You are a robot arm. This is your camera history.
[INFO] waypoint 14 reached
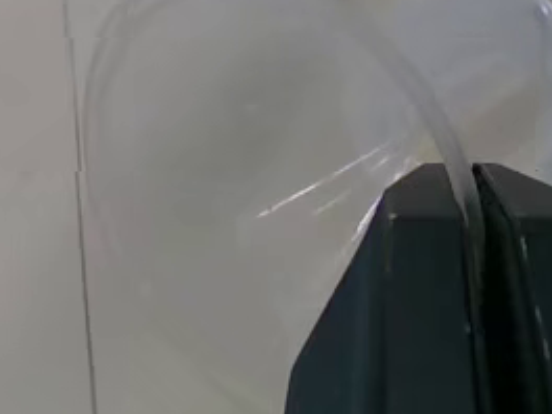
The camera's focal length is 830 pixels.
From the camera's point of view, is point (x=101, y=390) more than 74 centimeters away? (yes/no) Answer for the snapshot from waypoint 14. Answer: no
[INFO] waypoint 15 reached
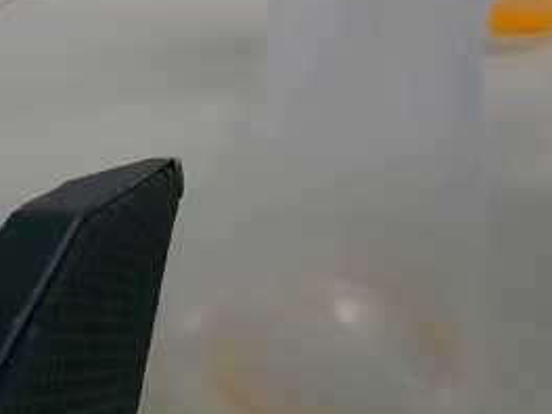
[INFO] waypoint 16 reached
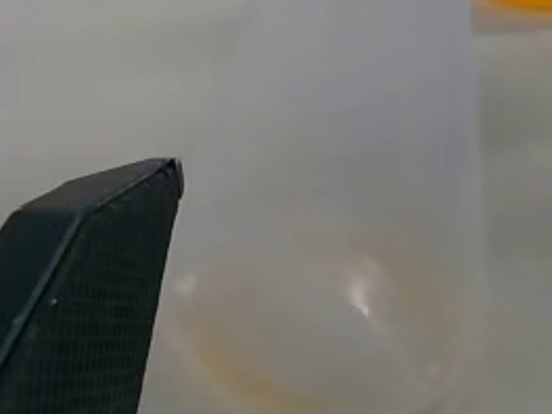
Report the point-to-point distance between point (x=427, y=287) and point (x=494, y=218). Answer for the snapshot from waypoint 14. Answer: 1.4 centimeters
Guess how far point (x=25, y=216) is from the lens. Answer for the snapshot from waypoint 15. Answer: 8.0 centimeters
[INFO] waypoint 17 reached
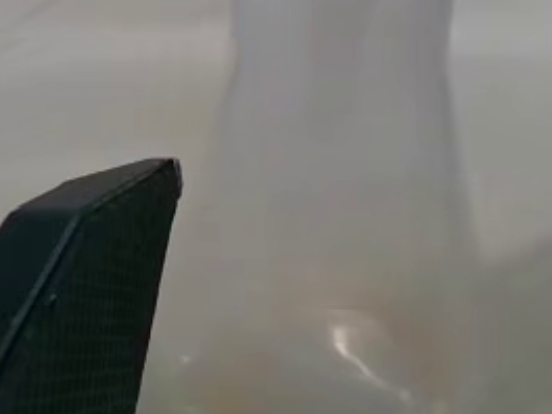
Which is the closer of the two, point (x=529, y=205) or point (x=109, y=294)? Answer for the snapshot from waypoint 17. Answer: point (x=109, y=294)
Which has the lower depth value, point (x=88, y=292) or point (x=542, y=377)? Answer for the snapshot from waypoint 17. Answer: point (x=88, y=292)
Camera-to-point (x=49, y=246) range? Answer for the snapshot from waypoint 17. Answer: 7.4 centimeters
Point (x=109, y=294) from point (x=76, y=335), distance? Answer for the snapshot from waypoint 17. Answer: 0.8 centimeters
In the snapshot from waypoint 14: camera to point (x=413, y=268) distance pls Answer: 7.0 centimeters
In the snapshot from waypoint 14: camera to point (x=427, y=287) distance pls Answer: 6.8 centimeters
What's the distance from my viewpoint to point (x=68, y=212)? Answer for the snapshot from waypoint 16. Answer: 8.0 centimeters
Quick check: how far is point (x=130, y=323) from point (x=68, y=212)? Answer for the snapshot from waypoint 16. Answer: 1.4 centimeters
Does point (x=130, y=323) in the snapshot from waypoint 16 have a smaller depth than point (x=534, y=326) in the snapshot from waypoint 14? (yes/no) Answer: no
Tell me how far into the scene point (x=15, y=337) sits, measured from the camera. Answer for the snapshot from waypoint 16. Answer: 6.5 centimeters
